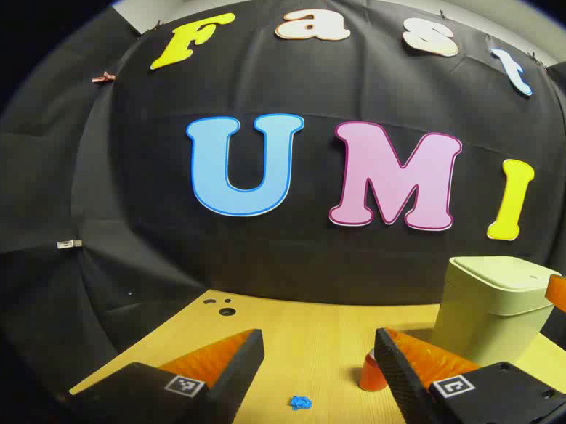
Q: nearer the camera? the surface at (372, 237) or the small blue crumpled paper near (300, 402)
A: small blue crumpled paper near (300, 402)
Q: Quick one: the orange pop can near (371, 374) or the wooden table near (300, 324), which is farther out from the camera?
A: wooden table
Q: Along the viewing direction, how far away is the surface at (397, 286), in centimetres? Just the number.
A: 60.7
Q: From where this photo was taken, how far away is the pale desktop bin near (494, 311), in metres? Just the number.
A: 0.194
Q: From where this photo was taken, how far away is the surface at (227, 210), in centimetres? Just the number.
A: 63.4
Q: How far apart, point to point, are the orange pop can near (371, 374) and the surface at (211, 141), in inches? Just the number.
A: 29.4
